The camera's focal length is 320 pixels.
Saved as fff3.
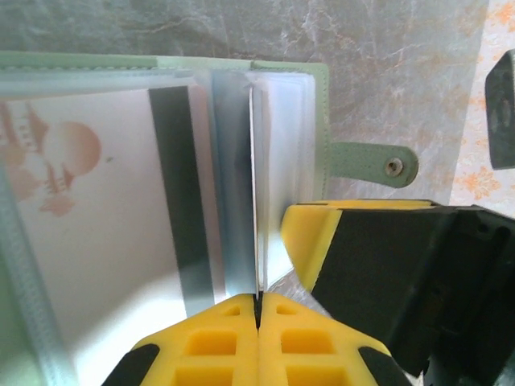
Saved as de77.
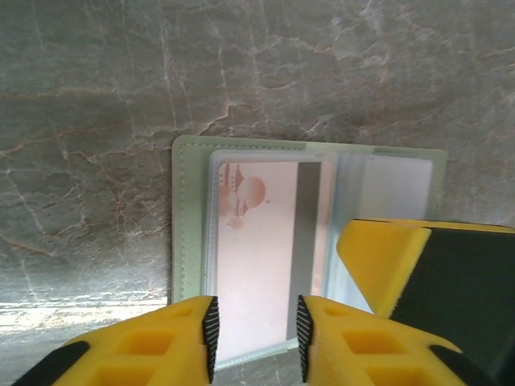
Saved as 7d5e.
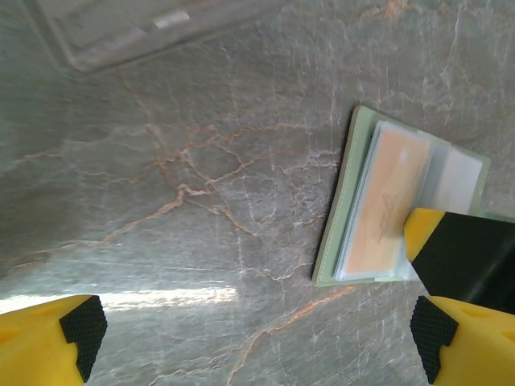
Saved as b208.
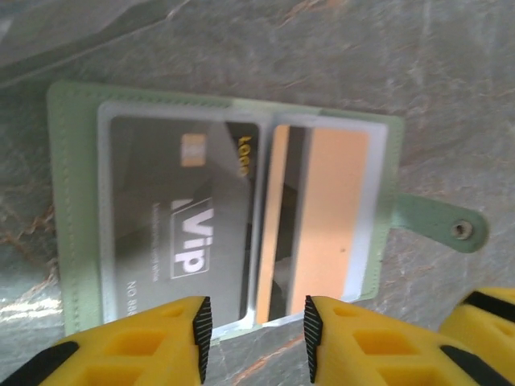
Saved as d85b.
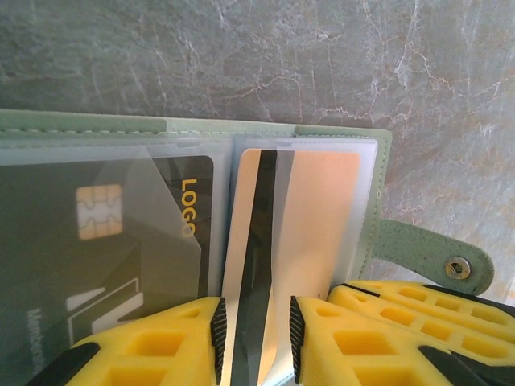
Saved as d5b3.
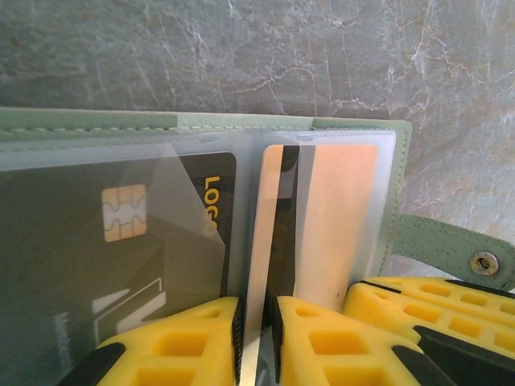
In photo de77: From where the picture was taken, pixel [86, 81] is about 10.2 centimetres away.
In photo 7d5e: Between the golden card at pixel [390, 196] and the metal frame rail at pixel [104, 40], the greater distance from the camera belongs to the golden card.
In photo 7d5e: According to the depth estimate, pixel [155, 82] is 12.0 centimetres from the camera.
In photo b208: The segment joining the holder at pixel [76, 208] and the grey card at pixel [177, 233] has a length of 3.6 centimetres.
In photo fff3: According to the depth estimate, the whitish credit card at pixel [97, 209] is 8.7 centimetres from the camera.
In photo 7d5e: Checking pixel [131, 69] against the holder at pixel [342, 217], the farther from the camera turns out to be the holder at pixel [342, 217].
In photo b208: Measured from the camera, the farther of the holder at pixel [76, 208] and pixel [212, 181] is pixel [212, 181].
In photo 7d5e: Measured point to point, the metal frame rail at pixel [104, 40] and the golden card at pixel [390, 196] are 17.1 centimetres apart.
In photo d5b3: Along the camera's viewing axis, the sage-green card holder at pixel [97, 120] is 6.1 centimetres out.
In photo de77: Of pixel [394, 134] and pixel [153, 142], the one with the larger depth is pixel [394, 134].
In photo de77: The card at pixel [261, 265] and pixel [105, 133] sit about 8.2 centimetres from each other.
